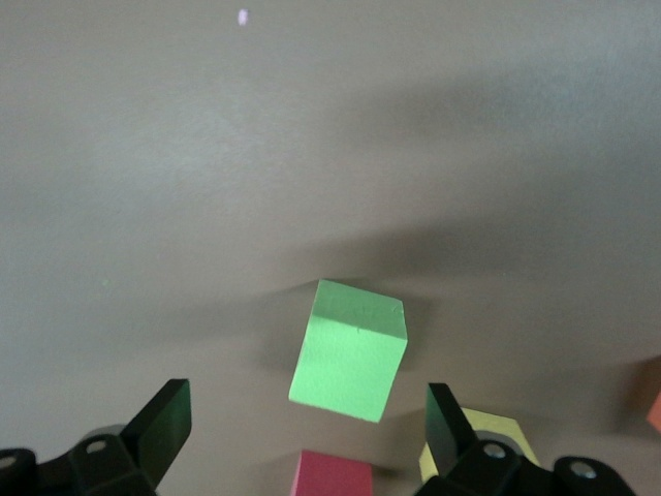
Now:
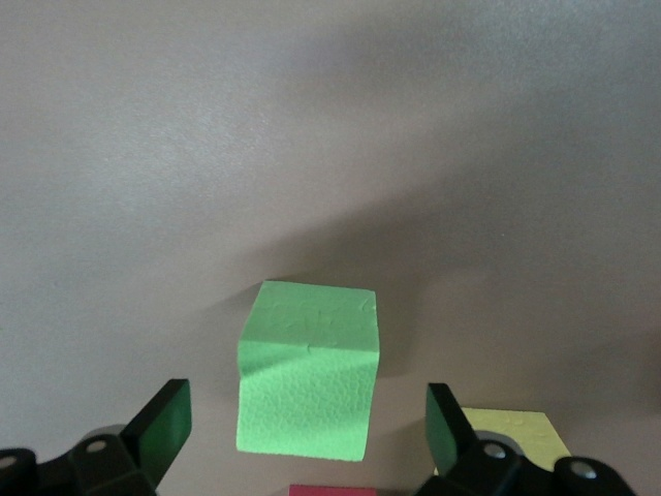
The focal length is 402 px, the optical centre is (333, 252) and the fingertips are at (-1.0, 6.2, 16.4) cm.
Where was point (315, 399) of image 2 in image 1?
[354, 368]
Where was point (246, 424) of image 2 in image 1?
[300, 380]
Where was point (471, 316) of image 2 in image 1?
[471, 332]
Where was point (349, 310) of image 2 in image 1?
[384, 310]
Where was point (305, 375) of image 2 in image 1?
[351, 349]
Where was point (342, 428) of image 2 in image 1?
[369, 392]
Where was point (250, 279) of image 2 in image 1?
[303, 276]
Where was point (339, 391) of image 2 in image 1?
[373, 364]
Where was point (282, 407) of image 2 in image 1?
[329, 370]
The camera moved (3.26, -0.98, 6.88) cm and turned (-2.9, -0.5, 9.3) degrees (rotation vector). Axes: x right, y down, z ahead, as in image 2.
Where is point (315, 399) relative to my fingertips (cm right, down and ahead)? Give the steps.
In image 1: (354, 368)
Lens distortion: small
With the camera's turn undone = (354, 368) rotated by (2.9, 0.5, -9.3) degrees = (374, 341)
Disparity in x = 374 - 315 = 59 px
Pixels from centre = 374 - 333 = 41 px
Depth = (focal length * move right - pixels from centre * move ahead) / disparity = (402 * 3.26 - 41 * 6.88) / 59 = (1310.52 - 282.08) / 59 = 1028.44 / 59 = 17.4 cm
Right of the camera = (x - centre x) * depth / focal length = (315 - 333) * 17.4 / 402 = -0.8 cm
Down from the camera = (y - centre y) * depth / focal length = (399 - 252) * 17.4 / 402 = 6.4 cm
Offset = (right, down, depth) - fingertips = (-0.8, 6.4, 17.4) - (-1.0, 6.2, 16.4) = (0.2, 0.2, 1.0) cm
Between the fingers? maybe
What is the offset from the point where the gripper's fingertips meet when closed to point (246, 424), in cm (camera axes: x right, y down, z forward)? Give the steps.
In image 1: (300, 380)
Lens distortion: small
With the camera's turn undone = (300, 380) rotated by (2.9, 0.5, -9.3) degrees = (323, 361)
Disparity in x = 323 - 246 = 77 px
Pixels from centre = 323 - 333 = -10 px
Depth = (focal length * move right - pixels from centre * move ahead) / disparity = (402 * 3.26 - (-10) * 6.88) / 77 = (1310.52 - (-68.8)) / 77 = 1379.32 / 77 = 17.9 cm
Right of the camera = (x - centre x) * depth / focal length = (246 - 333) * 17.9 / 402 = -3.9 cm
Down from the camera = (y - centre y) * depth / focal length = (424 - 252) * 17.9 / 402 = 7.7 cm
Offset = (right, down, depth) - fingertips = (-3.9, 7.7, 17.9) - (-1.0, 6.2, 16.4) = (-2.9, 1.5, 1.5) cm
Between the fingers? maybe
